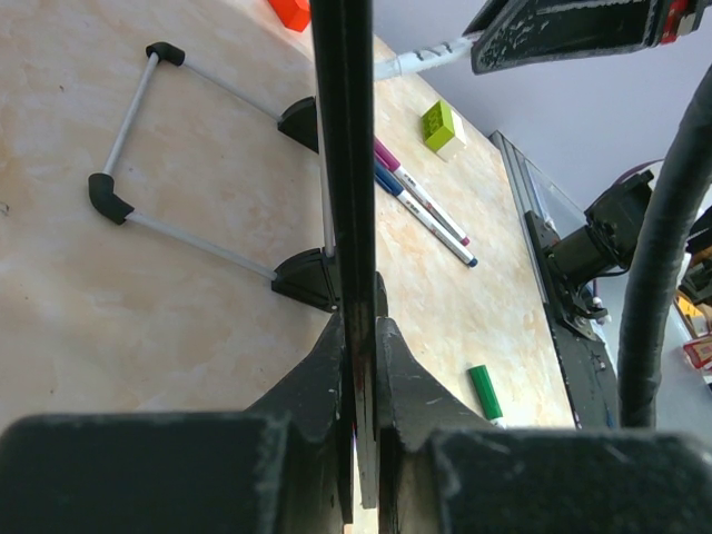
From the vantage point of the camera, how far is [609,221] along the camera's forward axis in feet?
1.751

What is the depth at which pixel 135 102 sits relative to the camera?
10.67 inches

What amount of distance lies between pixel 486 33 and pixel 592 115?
2.195ft

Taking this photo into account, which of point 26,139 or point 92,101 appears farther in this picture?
point 92,101

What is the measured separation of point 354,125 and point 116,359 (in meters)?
0.170

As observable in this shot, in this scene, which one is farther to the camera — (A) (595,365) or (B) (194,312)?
(A) (595,365)

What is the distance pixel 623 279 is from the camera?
2.560ft

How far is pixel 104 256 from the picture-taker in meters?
0.212

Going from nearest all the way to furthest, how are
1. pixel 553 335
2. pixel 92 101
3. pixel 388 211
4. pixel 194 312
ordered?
pixel 194 312
pixel 92 101
pixel 388 211
pixel 553 335

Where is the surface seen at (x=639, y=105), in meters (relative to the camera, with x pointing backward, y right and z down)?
(-0.775, 0.466, -0.266)

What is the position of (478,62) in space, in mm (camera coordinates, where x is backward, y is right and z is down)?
(-238, 61, -102)

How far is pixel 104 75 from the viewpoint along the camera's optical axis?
271mm

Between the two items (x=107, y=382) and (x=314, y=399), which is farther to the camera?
(x=107, y=382)

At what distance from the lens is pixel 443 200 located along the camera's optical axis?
0.503 metres

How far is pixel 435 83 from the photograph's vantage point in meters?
0.767

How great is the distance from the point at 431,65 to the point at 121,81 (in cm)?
17.7

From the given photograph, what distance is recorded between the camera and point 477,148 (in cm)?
69.1

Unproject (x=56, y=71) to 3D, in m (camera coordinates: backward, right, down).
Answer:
(-0.250, -0.156, -0.101)

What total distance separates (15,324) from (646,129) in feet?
3.012

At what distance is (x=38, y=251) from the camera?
193 mm

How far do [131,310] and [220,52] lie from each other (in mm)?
243

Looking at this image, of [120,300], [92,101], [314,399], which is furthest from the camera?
[92,101]

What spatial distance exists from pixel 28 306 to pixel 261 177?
167mm
